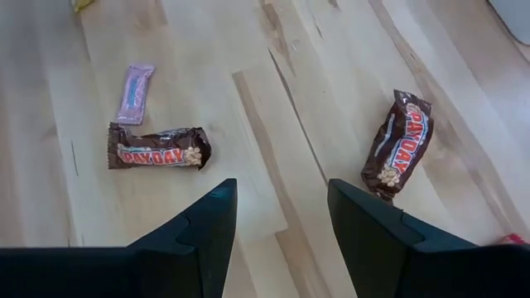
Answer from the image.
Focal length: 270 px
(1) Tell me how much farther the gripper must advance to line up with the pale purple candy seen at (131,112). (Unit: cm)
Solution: 16cm.
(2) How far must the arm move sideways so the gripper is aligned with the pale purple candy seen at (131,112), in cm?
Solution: Left 14cm.
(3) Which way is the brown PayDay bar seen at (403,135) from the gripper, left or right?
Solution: Right.
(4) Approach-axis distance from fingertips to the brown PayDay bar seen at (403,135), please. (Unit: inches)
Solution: 4in.
